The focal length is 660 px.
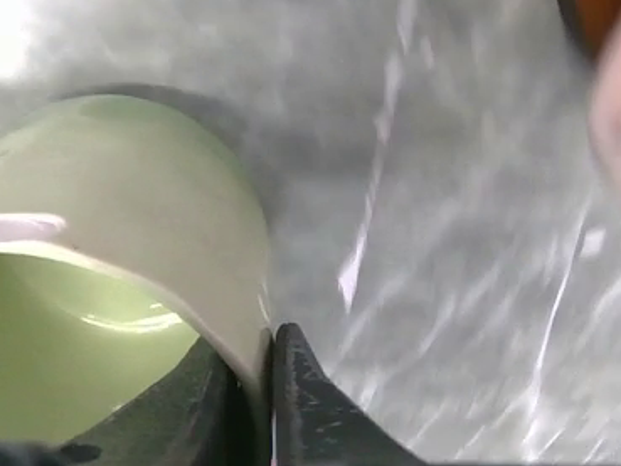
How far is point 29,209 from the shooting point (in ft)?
0.354

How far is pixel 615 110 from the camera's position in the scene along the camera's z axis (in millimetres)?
156

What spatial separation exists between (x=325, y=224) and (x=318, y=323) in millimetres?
41

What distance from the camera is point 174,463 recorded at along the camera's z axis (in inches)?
2.87

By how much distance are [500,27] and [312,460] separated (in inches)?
6.11

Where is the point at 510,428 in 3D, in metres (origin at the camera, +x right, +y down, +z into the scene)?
(0.085, 0.083, 0.280)

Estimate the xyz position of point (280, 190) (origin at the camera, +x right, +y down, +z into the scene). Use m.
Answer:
(-0.010, -0.013, 0.207)

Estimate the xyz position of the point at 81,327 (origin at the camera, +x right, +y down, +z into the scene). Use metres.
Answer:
(-0.068, 0.028, 0.193)

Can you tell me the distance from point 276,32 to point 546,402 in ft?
0.623

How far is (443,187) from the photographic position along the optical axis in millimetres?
215

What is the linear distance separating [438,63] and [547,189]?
0.061 m

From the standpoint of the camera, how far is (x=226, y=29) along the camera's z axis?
18.0cm

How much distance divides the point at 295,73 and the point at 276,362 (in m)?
0.098

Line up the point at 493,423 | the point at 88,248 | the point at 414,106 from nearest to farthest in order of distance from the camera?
the point at 88,248 < the point at 414,106 < the point at 493,423

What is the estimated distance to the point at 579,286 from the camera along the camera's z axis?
0.245 meters

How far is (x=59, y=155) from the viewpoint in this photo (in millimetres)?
129

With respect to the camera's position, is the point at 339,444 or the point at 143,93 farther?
the point at 143,93

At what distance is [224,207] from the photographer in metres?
0.155

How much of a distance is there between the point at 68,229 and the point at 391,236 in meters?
0.134

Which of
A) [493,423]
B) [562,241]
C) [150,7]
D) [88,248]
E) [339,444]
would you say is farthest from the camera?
[493,423]

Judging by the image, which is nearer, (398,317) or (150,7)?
(150,7)

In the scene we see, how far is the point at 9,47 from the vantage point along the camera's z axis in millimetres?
173

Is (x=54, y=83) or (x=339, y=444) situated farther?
(x=54, y=83)
